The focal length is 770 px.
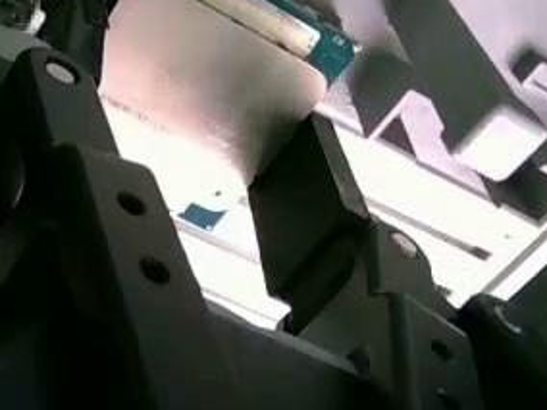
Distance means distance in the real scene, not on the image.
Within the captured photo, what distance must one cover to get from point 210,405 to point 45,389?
1.6 centimetres

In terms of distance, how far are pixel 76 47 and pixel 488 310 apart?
3.00 inches

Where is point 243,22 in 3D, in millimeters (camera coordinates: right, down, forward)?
(-5, -33, 139)

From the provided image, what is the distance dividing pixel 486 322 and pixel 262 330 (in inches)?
1.65

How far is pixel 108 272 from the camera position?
76mm

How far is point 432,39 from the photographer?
15.16 inches

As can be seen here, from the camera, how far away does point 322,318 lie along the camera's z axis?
124 mm

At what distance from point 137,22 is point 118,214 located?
0.060 meters

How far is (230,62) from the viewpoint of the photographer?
14.1 centimetres

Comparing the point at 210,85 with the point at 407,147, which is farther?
the point at 407,147

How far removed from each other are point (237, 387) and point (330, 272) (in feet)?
0.196

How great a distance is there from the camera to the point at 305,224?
0.141m

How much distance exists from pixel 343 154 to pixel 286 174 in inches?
0.46

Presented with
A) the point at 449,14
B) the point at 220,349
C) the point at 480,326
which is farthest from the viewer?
the point at 449,14

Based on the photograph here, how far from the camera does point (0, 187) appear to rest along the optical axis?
10.3 centimetres

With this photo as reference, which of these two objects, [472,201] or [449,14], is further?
[472,201]

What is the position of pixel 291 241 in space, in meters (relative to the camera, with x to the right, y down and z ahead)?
(0.003, 0.006, 0.143)

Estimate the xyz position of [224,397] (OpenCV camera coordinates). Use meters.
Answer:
(-0.005, 0.018, 0.072)

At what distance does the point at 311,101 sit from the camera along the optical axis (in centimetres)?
14.9

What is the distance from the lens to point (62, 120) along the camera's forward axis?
0.097 meters

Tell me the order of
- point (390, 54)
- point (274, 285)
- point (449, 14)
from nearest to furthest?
1. point (274, 285)
2. point (449, 14)
3. point (390, 54)

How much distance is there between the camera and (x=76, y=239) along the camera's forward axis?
0.082m

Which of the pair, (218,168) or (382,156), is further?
(382,156)
